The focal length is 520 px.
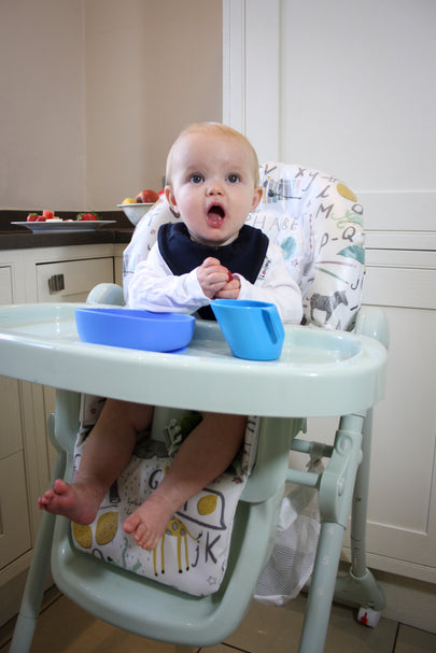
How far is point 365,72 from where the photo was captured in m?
1.26

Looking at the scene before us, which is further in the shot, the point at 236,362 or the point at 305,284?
the point at 305,284

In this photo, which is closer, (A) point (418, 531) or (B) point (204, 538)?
(B) point (204, 538)

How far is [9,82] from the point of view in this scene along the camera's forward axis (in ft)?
5.96

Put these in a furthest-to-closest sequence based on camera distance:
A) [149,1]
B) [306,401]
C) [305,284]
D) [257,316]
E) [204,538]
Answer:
[149,1] > [305,284] > [204,538] > [257,316] > [306,401]

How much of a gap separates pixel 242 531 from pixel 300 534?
0.92ft

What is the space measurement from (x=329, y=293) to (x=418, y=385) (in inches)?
21.0

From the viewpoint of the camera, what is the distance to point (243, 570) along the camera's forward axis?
28.3 inches

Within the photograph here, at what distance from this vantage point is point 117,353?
54 cm

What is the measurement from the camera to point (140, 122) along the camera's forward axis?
81.9 inches

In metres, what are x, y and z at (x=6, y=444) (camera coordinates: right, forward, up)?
(-0.53, 1.31, -0.30)

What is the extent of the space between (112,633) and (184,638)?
77cm

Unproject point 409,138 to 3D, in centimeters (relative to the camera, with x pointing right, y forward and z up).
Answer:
(46, 125, 45)

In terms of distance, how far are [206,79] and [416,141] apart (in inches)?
38.8

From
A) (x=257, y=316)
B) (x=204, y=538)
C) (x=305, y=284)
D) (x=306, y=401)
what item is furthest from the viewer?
(x=305, y=284)

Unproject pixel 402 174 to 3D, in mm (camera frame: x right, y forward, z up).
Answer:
(448, 1273, 370)

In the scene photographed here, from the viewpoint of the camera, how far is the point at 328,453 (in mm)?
1003

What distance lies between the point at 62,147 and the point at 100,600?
180 cm

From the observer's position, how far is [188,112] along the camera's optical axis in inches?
78.2

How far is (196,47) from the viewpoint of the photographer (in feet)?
6.37

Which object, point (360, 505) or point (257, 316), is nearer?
point (257, 316)

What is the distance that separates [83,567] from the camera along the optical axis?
79 cm

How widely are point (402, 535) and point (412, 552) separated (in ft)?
0.17
